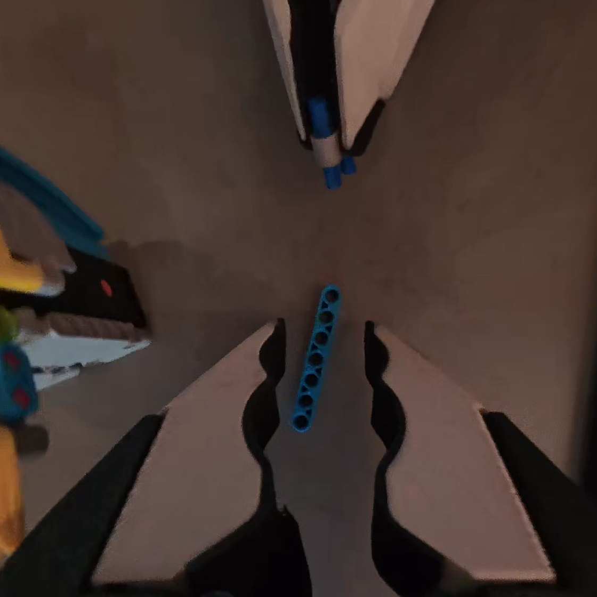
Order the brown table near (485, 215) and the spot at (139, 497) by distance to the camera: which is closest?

the spot at (139, 497)

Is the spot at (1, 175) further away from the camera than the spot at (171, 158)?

no

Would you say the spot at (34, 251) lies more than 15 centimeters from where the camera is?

no

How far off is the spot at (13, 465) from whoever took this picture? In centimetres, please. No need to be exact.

about 8 centimeters

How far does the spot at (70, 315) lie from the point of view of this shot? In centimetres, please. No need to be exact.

about 13 centimeters

